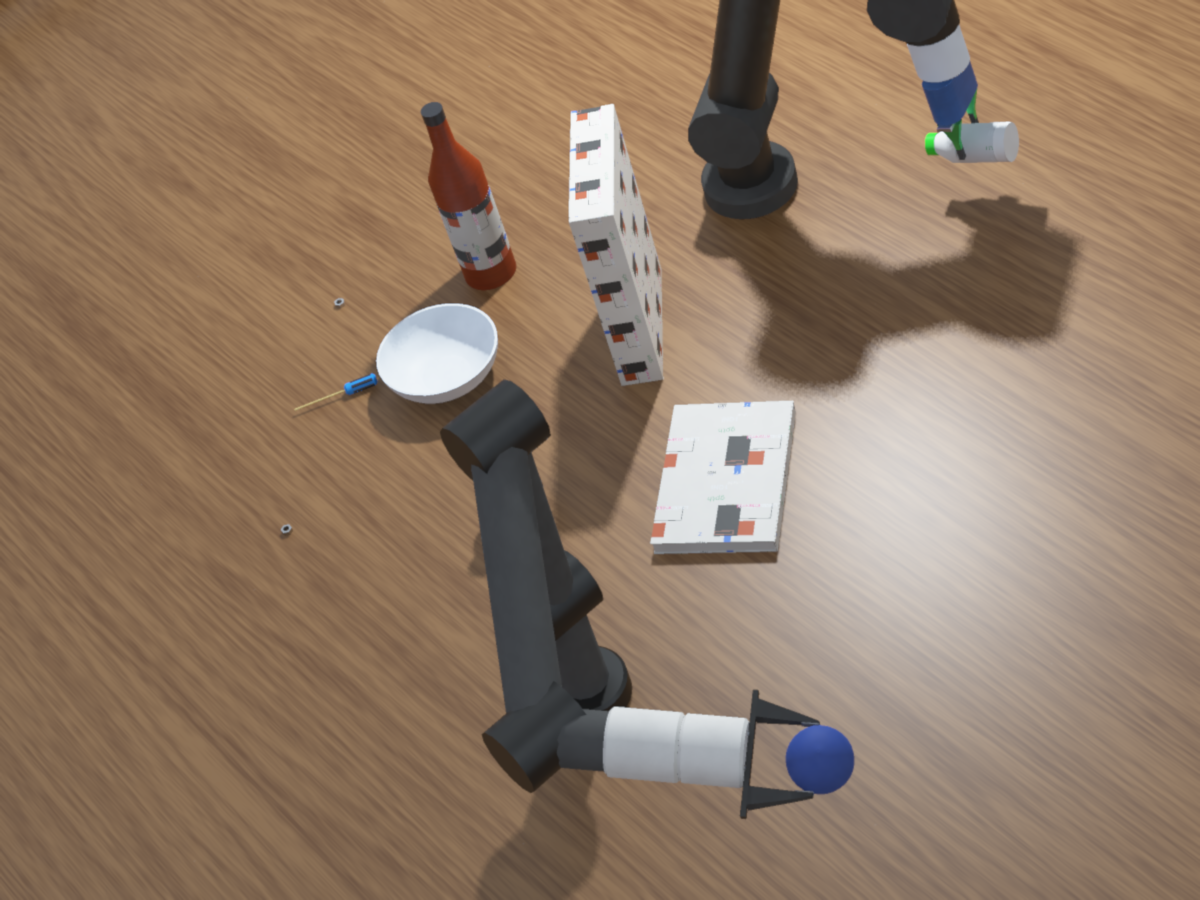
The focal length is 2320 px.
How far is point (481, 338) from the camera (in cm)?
315.5
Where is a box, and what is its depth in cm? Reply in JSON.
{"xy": [616, 244], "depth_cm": 287.4}
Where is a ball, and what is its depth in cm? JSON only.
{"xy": [820, 759], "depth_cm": 221.4}
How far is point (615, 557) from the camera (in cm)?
287.4
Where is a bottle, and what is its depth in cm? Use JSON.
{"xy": [467, 207], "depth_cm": 313.3}
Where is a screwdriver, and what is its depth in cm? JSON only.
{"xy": [351, 387], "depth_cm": 315.8}
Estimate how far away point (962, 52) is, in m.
2.96
